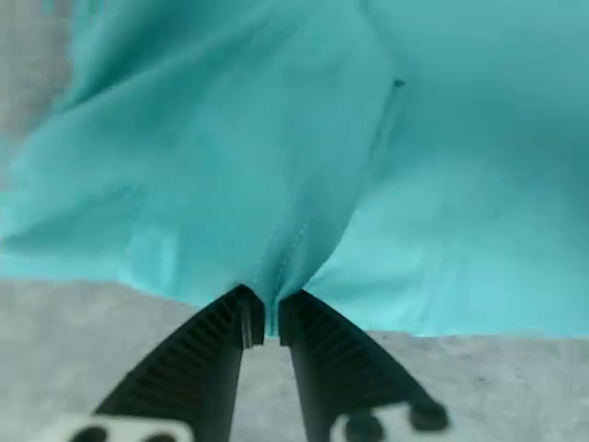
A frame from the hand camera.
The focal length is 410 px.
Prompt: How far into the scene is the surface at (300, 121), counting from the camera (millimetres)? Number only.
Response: 157

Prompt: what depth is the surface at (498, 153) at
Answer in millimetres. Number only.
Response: 159

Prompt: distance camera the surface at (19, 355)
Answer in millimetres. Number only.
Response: 230

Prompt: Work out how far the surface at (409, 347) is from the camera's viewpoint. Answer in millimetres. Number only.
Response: 206

